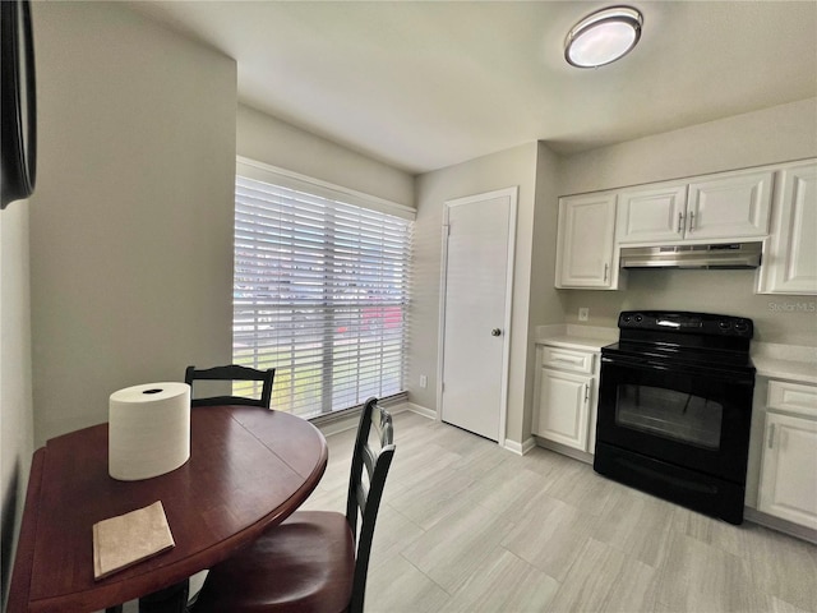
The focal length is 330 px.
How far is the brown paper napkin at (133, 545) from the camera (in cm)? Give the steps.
Endpoints: (92, 553), (169, 526)
Real span ≈ 16.0 cm
Span in the image = √((169 - 92)² + (553 - 526)²) = 82 px
Distance = focal length · real span / span in the image = 330 · 16.0 / 82 = 64.4 cm
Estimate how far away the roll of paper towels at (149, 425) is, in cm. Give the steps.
Endpoints: (149, 383), (149, 479)
Real span ≈ 25.0 cm
Span in the image = 479 - 383 = 96 px
Distance = focal length · real span / span in the image = 330 · 25.0 / 96 = 85.9 cm
